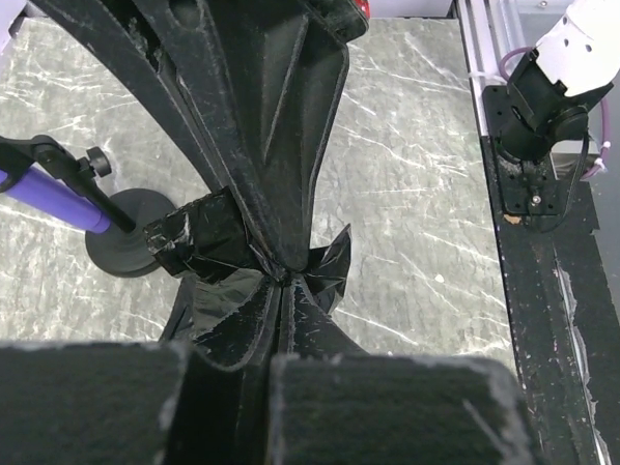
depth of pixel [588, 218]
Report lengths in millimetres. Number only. 499
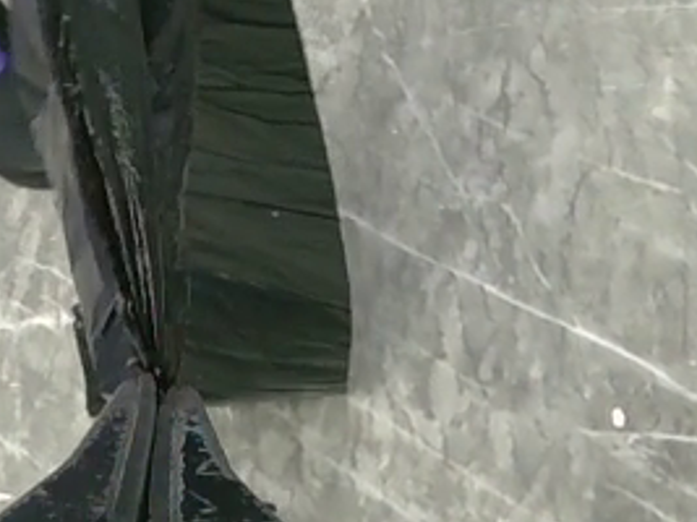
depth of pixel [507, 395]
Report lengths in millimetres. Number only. 454
